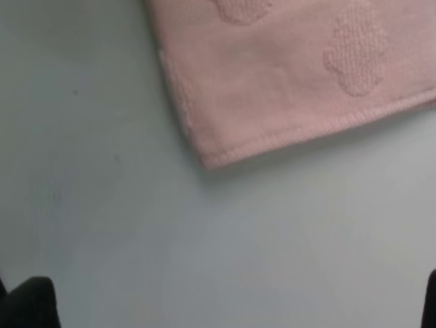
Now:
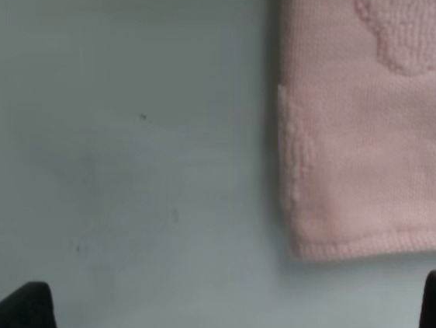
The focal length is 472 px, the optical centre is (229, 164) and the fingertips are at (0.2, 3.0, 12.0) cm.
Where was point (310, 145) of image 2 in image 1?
[189, 86]
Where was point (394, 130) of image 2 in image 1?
[247, 64]
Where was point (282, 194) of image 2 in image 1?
[181, 125]
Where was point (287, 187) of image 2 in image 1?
[182, 119]
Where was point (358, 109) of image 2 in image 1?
[217, 55]
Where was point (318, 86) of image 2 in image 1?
[184, 45]
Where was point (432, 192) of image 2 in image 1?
[285, 103]
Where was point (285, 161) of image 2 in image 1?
[175, 101]
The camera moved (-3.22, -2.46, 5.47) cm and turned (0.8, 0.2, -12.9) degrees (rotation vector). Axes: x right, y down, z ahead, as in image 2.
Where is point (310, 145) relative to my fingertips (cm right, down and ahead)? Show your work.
Same point in image 1: (189, 86)
Lens distortion: small
With the camera's turn undone = (189, 86) rotated by (-0.8, -0.2, 12.9) degrees = (205, 86)
Parallax in x = 205 − 310 = -105 px
Pixels from centre = 205 − 229 = -24 px
Depth = (focal length × move right − pixels from centre × move ahead) / parallax = (472 × (-3.22) − (-24) × 5.47) / (-105) = (-1519.84 − (-131.28)) / (-105) = -1388.56 / (-105) = 13.2 cm
Right of the camera = (x − centre x) × depth / focal length = (310 − 229) × 13.2 / 472 = 2.3 cm
Down from the camera = (y − centre y) × depth / focal length = (145 − 164) × 13.2 / 472 = -0.5 cm
Offset = (right, down, depth) − fingertips = (2.3, -0.5, 13.2) − (0.2, 3.0, 12.0) = (2.1, -3.5, 1.2) cm
If I closed now, would that point be between the fingertips? no
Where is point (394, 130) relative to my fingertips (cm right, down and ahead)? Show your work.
Same point in image 1: (247, 64)
Lens distortion: small
With the camera's turn undone = (247, 64) rotated by (-0.8, -0.2, 12.9) degrees = (266, 77)
Parallax in x = 266 − 394 = -128 px
Pixels from centre = 266 − 229 = 37 px
Depth = (focal length × move right − pixels from centre × move ahead) / parallax = (472 × (-3.22) − 37 × 5.47) / (-128) = (-1519.84 − 202.39) / (-128) = -1722.23 / (-128) = 13.5 cm
Right of the camera = (x − centre x) × depth / focal length = (394 − 229) × 13.5 / 472 = 4.7 cm
Down from the camera = (y − centre y) × depth / focal length = (130 − 164) × 13.5 / 472 = -1.0 cm
Offset = (right, down, depth) − fingertips = (4.7, -1.0, 13.5) − (0.2, 3.0, 12.0) = (4.5, -4.0, 1.5) cm
If I closed now, would that point be between the fingertips? no
